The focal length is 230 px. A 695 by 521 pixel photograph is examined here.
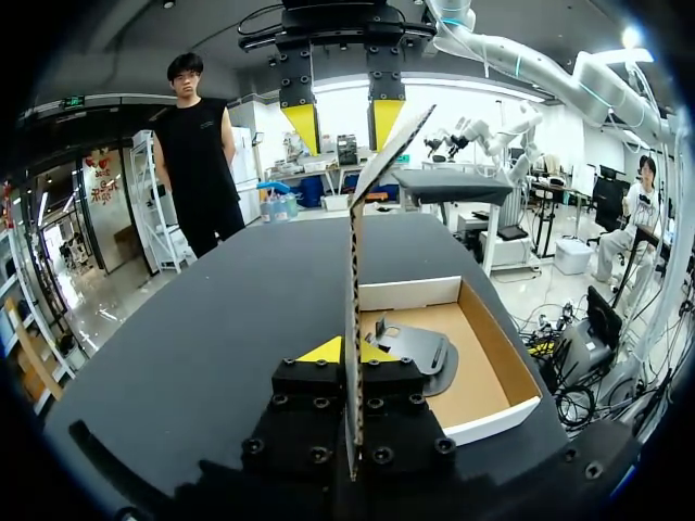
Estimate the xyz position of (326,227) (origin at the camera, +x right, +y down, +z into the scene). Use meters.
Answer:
(-0.066, -0.079, 0.651)

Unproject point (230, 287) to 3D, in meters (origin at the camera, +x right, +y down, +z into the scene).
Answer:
(-0.225, 0.061, 0.392)

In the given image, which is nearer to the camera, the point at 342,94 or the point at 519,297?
the point at 519,297

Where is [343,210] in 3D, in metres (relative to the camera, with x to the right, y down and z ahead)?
(-0.105, -0.821, 4.118)

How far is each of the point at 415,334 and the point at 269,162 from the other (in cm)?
516.4

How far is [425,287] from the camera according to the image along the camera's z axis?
279 millimetres

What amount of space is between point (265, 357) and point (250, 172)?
14.874ft

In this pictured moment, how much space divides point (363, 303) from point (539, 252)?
7.688 ft

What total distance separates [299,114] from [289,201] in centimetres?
396.8

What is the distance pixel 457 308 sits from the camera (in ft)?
0.889

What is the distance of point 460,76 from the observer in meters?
3.207

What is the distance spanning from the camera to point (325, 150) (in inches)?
178.17

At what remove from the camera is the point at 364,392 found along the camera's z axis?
2.76 inches

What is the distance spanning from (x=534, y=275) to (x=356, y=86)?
445.0cm

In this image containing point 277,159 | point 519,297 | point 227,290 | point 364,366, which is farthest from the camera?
point 277,159

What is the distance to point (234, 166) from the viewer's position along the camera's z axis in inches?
138.96

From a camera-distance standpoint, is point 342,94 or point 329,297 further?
point 342,94

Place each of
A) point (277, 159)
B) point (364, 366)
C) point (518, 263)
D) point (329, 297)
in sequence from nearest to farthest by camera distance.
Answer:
point (364, 366) < point (329, 297) < point (518, 263) < point (277, 159)

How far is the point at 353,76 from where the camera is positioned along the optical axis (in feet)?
11.670

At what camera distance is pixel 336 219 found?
712 millimetres

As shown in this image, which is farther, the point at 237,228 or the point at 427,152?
the point at 427,152

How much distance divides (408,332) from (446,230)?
0.398 m

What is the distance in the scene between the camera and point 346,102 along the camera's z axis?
3.999 meters
